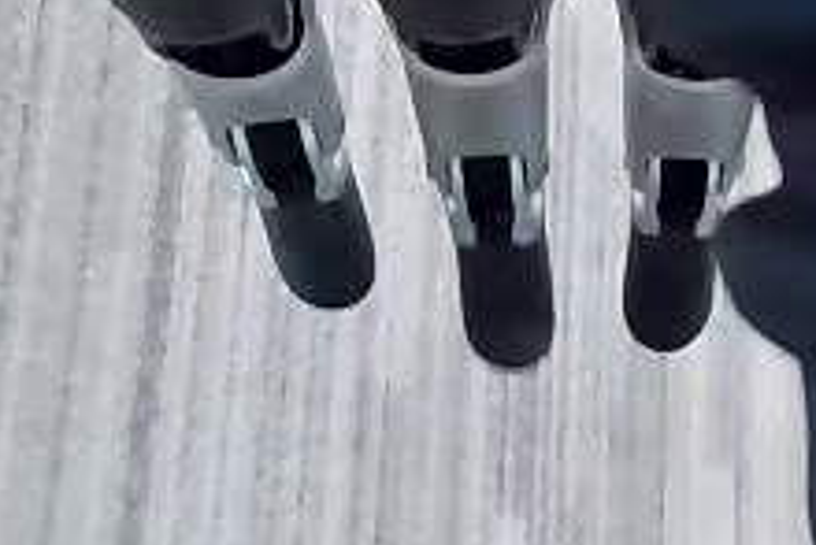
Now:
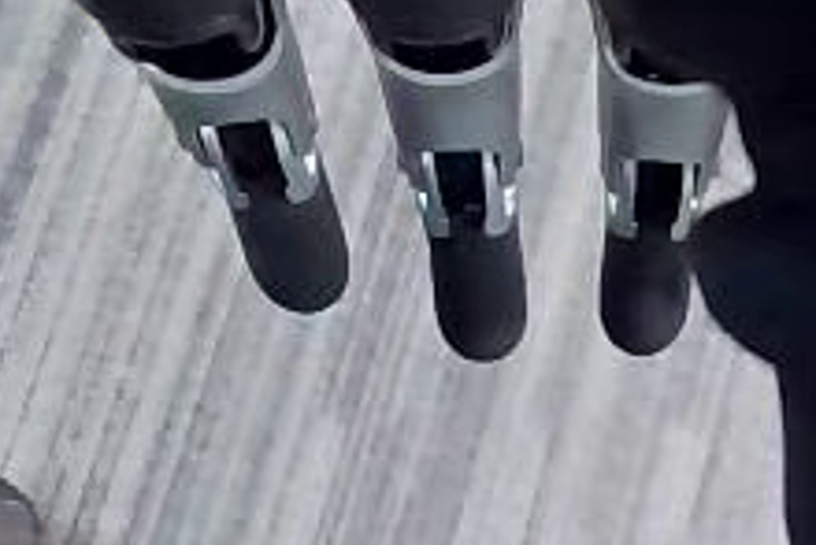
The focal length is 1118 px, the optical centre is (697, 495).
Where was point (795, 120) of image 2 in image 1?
on the gripper
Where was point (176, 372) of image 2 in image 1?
[345, 511]
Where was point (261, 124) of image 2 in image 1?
moved
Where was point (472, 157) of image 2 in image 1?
moved
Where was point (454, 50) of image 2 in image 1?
moved
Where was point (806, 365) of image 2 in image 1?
on the gripper
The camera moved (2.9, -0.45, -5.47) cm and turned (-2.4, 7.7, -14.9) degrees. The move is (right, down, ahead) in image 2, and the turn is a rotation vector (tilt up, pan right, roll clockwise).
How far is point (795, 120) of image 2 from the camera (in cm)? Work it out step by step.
Same point in image 1: it moves with the camera, so can't triangulate
Depth by eye ≈ 6.7 cm
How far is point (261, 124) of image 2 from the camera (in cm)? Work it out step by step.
Same point in image 1: it moved, so can't triangulate
Depth by eye ≈ 14.1 cm
